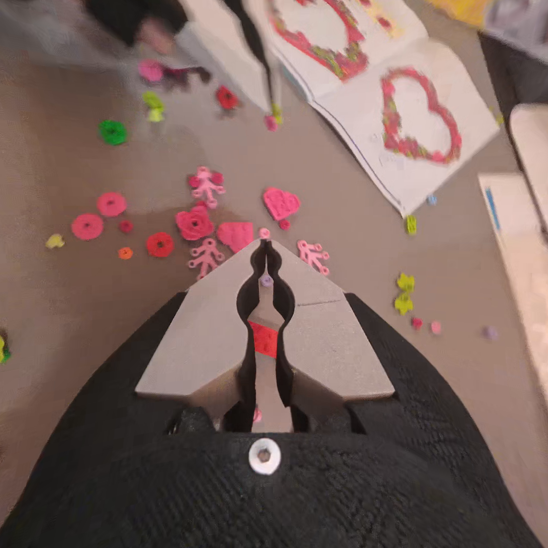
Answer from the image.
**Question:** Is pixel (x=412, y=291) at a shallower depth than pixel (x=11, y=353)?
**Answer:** no

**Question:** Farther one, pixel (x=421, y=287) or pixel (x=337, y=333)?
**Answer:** Pixel (x=421, y=287) lies farther out.

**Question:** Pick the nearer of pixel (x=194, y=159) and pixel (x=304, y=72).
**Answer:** I'd say pixel (x=194, y=159).

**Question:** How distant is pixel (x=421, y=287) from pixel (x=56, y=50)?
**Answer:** Approximately 0.312 m.

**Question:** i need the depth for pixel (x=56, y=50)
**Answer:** About 0.176 m from the camera.

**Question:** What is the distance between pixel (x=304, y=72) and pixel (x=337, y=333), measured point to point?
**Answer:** About 0.233 m, straight-line.

